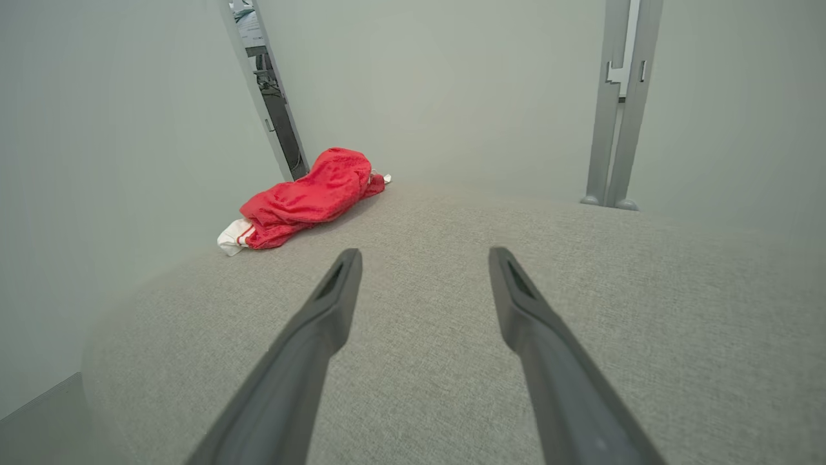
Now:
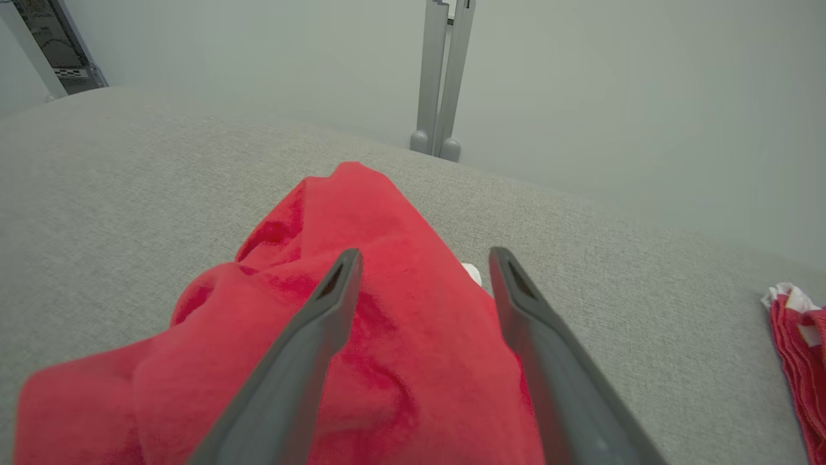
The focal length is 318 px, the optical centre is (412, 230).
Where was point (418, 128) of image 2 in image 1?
[588, 193]
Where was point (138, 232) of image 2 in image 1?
[432, 275]
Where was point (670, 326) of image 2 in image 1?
out of view
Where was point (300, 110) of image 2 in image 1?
[467, 190]
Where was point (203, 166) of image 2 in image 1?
[454, 229]
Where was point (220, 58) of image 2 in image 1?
[403, 156]
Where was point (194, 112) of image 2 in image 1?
[423, 192]
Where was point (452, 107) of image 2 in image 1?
[625, 173]
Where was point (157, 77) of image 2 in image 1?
hidden
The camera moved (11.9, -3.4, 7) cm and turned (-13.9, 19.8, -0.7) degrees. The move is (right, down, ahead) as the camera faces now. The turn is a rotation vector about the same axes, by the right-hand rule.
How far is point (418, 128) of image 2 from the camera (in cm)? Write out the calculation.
In image 1: (588, 193)
Lens distortion: small
Without the rotation = (588, 193) rotated by (13.9, -19.8, 0.7) degrees = (469, 121)
Disparity in x = 469 − 418 = 51 px
Pixels from centre = 469 − 412 = 57 px
Depth = (focal length × move right − pixels from centre × move ahead) / disparity = (318 × 11.9 − 57 × 7) / 51 = (3784.2 − 399) / 51 = 3385.2 / 51 = 66.4 cm
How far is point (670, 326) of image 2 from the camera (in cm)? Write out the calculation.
In image 1: out of view, so can't triangulate
Depth ≈ 22.1 cm
